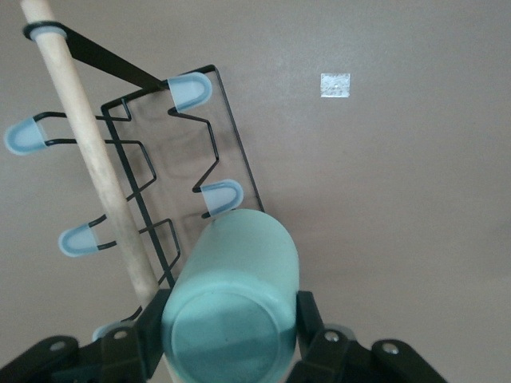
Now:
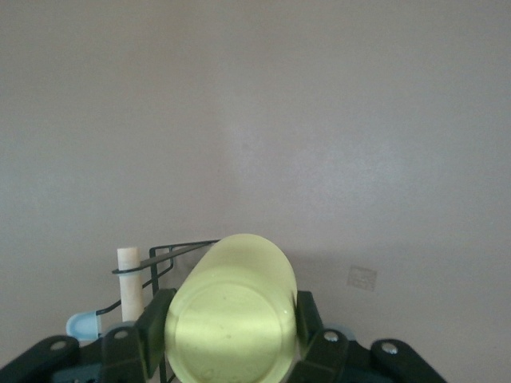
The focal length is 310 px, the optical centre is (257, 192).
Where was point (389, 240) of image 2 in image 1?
[355, 37]
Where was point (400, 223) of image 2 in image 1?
[364, 15]
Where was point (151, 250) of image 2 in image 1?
[103, 108]
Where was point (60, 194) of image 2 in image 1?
out of view
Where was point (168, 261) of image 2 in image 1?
[125, 119]
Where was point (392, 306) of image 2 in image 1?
[368, 108]
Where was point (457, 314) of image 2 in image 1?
[433, 100]
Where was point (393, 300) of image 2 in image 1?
[368, 101]
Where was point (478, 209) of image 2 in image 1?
out of view
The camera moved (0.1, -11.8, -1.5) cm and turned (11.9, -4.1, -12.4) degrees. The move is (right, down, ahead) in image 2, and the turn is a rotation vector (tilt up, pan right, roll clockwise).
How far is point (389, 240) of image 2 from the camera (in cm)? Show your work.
Match in image 1: (355, 37)
Lens distortion: small
With the camera's turn undone = (355, 37) rotated by (-11.9, 4.1, 12.4) degrees = (395, 133)
Disparity in y = 133 - 240 = -107 px
Pixels from centre = 133 - 192 = -59 px
Depth = (focal length × move down - pixels from centre × move ahead) / disparity = (310 × (-11.8) - (-59) × (-1.5)) / (-107) = (-3658 - 88.5) / (-107) = -3746.5 / (-107) = 35.0 cm
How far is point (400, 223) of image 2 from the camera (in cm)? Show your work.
Match in image 1: (364, 15)
Lens distortion: small
With the camera's turn undone = (364, 15) rotated by (-11.9, 4.1, 12.4) degrees = (407, 115)
Disparity in y = 115 - 223 = -108 px
Pixels from centre = 115 - 192 = -77 px
Depth = (focal length × move down - pixels from centre × move ahead) / disparity = (310 × (-11.8) - (-77) × (-1.5)) / (-108) = (-3658 - 115.5) / (-108) = -3773.5 / (-108) = 34.9 cm
